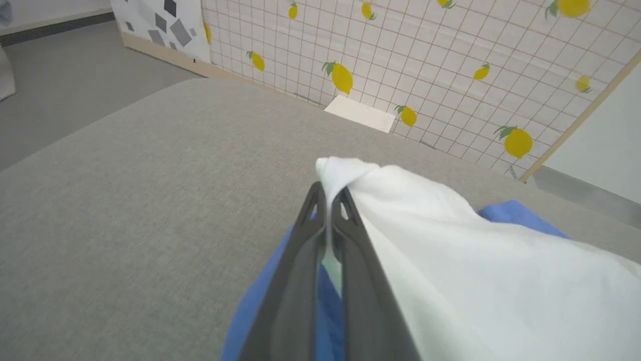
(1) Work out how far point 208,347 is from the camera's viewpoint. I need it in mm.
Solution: Maybe 152 millimetres.
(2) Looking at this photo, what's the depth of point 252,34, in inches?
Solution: 35.2 inches, roughly.
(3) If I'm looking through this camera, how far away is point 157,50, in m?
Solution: The camera is 1.128 metres from point 157,50.
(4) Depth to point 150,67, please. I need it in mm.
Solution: I'd estimate 1114 millimetres.
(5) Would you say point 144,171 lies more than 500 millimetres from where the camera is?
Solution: no
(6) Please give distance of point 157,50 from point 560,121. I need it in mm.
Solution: The distance is about 1578 millimetres.
